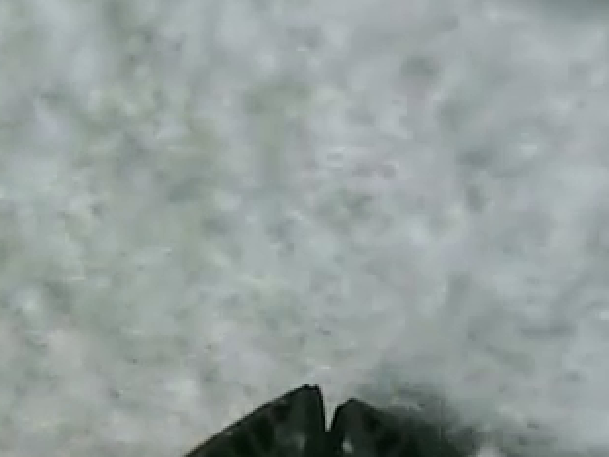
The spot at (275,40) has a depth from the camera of 10.5 cm.
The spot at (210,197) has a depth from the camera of 12.0 cm.
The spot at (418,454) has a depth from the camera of 10.6 cm.
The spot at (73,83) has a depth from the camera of 12.3 cm.
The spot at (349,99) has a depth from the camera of 10.3 cm.
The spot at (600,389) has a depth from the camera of 10.3 cm.
